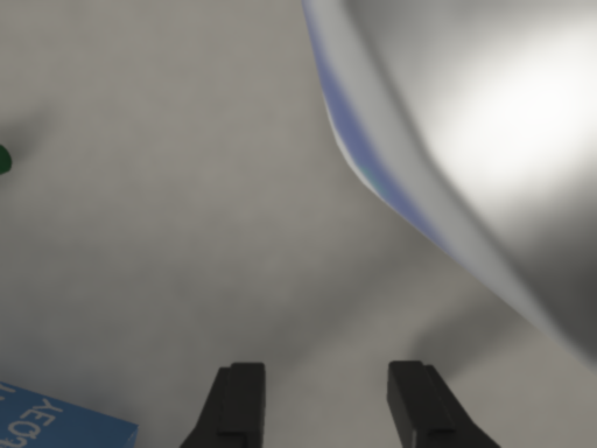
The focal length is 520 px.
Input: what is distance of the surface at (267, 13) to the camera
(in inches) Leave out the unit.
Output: 5.0
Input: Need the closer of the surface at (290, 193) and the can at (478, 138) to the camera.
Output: can at (478, 138)
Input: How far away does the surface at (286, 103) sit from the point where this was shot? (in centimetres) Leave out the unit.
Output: 12.9
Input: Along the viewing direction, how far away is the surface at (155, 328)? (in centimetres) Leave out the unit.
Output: 13.8
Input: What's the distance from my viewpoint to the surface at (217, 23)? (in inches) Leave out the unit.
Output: 5.0
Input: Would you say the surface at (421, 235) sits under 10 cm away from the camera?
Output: No
